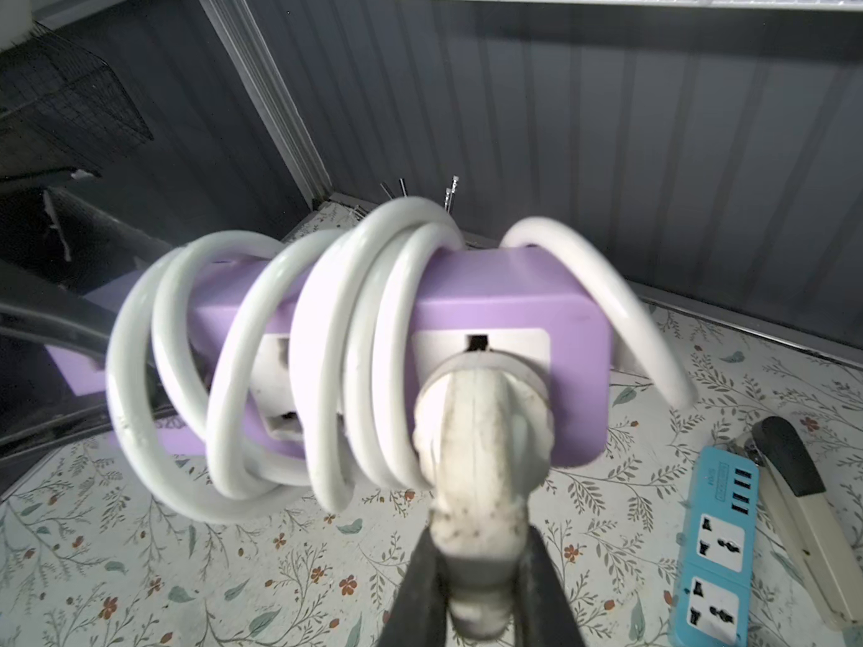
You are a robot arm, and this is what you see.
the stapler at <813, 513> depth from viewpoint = 33.9 cm.
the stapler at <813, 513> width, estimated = 5.1 cm.
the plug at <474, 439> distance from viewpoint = 8.1 cm.
